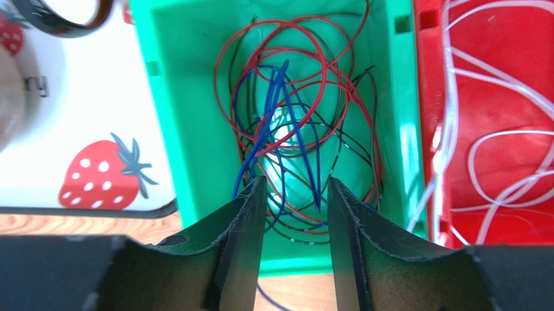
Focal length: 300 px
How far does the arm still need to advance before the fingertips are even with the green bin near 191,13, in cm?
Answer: 5.7
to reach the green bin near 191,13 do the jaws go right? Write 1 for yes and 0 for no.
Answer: 0
